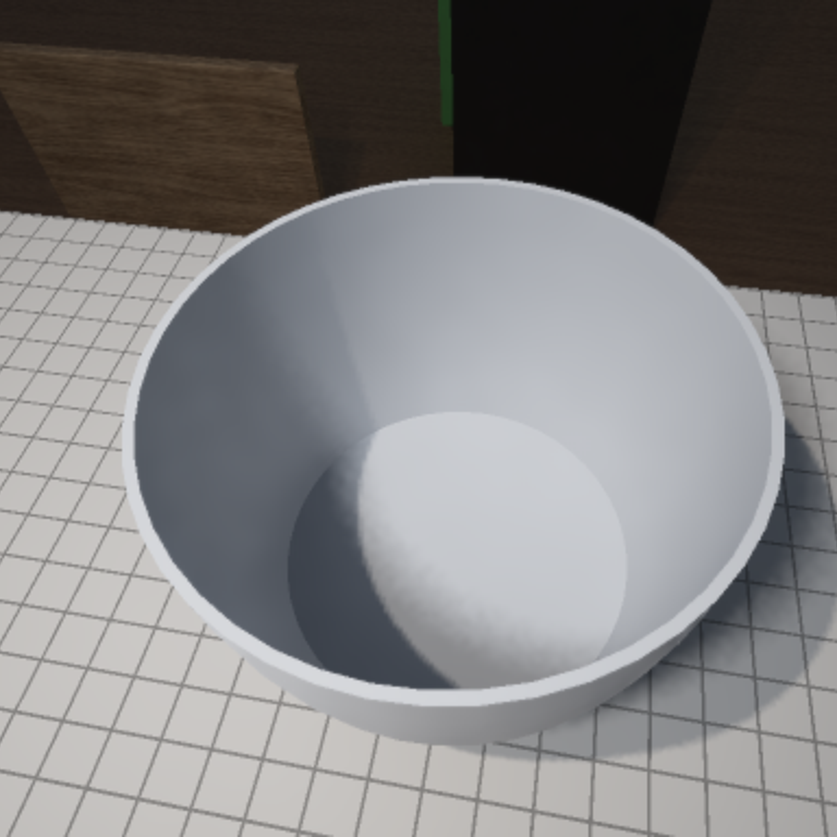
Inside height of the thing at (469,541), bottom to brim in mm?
115
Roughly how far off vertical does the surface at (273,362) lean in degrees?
8
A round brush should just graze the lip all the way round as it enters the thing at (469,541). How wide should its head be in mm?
178
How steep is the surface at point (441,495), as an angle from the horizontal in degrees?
0
